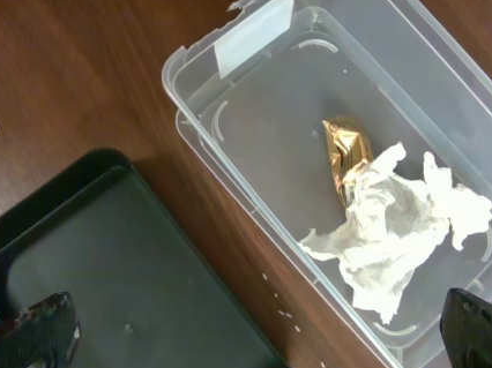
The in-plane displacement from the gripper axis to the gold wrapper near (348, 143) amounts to 0.075 meters to the right and 0.046 meters down.
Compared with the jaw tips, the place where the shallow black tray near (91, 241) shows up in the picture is higher.
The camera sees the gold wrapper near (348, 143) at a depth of 0.331 meters.
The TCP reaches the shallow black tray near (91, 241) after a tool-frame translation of 0.154 meters to the left, 0.127 meters down and 0.205 meters forward.
